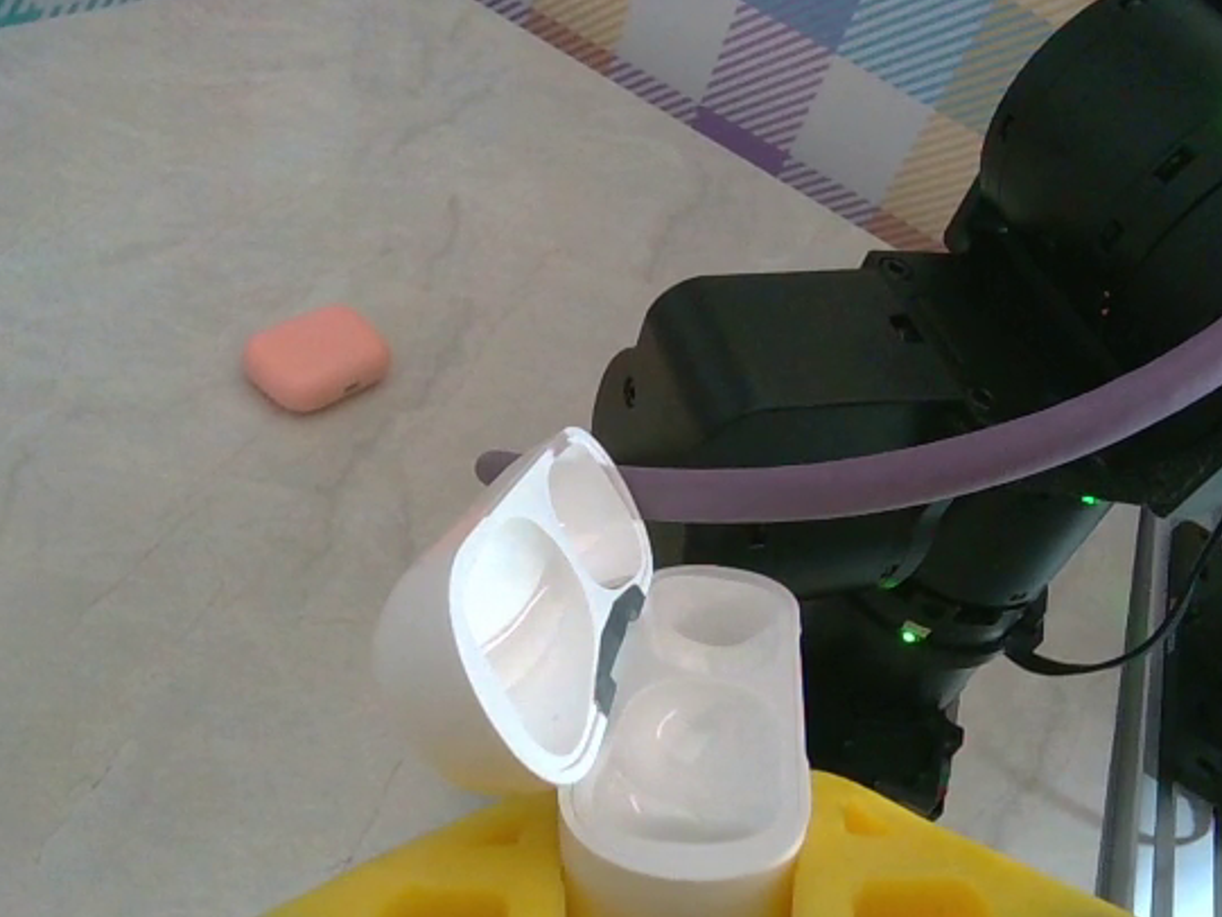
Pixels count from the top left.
Quick check: width of the pink case located at <317, 355>, in centimeters? Return JSON.
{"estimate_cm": 5.8}
Distance from camera: which is greater, the pink case located at <317, 355> or the lid located at <513, 638>? Return JSON.
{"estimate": "pink case"}
